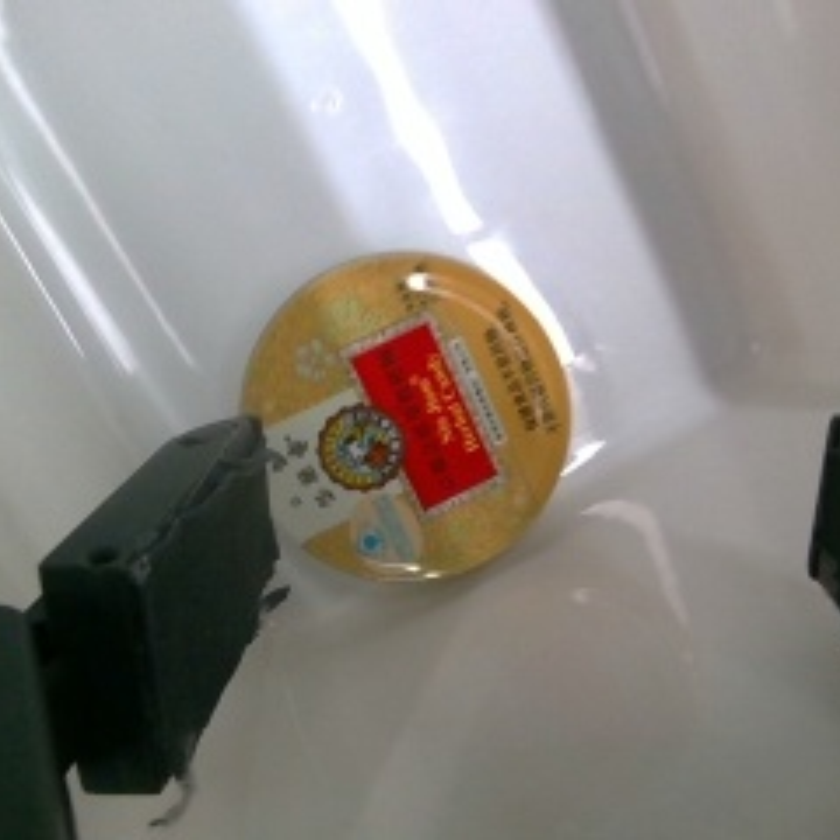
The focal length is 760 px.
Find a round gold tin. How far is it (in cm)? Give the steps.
Position in the image: (411, 418)
Opposite edges: (366, 257), (455, 573)
Apparent span = √((455 - 366)² + (573 - 257)²) = 328 px
Actual span ≈ 7.5 cm
Depth = focal length × actual span / apparent span = 760 × 7.5 / 328 = 17.4 cm
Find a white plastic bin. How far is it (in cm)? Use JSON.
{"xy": [5, 211], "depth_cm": 16.2}
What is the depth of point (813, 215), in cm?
19.9
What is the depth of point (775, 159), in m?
0.195
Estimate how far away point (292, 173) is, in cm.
17.3
